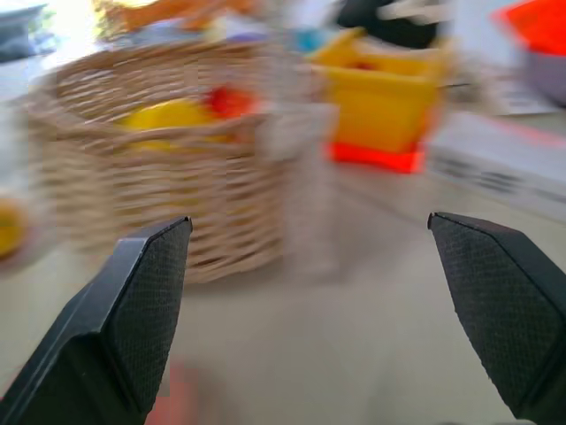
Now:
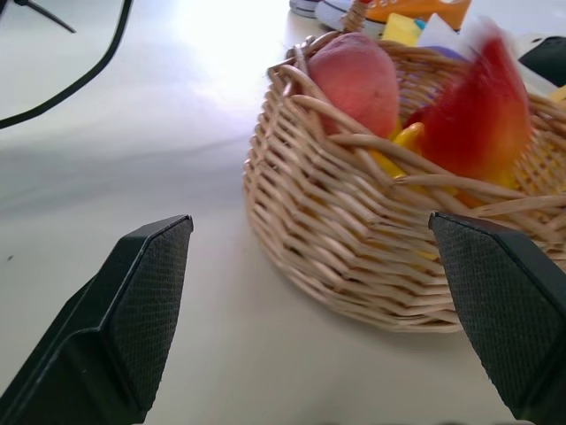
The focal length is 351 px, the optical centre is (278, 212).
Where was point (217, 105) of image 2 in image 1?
hidden
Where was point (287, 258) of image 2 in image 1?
hidden
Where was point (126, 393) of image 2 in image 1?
on the gripper
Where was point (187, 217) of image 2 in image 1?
on the gripper
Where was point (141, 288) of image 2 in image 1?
on the gripper
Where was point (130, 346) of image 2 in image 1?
on the gripper
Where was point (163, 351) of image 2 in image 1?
on the gripper
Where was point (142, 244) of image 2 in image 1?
on the gripper
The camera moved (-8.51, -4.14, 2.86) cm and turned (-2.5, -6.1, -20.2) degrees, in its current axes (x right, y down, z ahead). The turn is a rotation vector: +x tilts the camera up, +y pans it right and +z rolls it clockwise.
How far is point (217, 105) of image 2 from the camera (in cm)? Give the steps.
In image 1: hidden, so can't triangulate
Depth ≈ 36.4 cm
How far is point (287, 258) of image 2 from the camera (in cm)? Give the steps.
In image 1: hidden, so can't triangulate
Depth ≈ 19.6 cm
